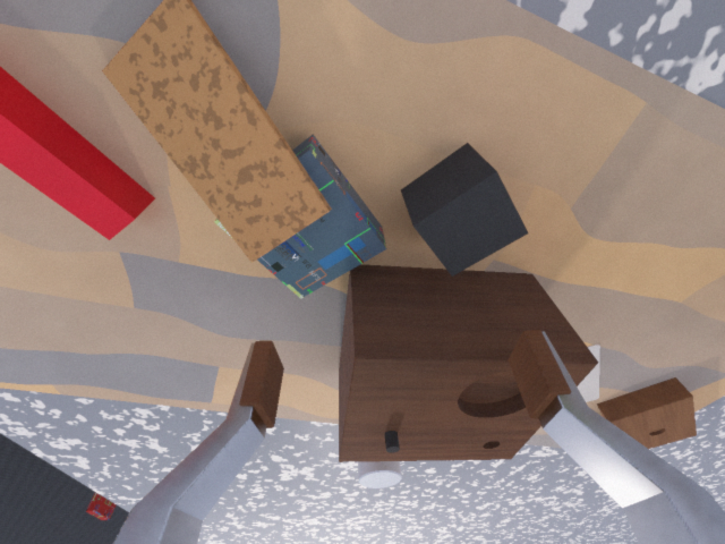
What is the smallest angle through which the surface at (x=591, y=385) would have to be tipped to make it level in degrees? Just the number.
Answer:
0
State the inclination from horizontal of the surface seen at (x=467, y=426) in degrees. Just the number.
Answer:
0
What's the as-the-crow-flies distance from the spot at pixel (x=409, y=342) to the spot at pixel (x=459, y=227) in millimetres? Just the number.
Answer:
53
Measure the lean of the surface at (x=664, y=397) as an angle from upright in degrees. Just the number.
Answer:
1
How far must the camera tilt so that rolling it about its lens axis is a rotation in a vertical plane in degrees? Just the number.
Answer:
52
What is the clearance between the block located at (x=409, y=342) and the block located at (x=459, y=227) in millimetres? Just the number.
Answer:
21
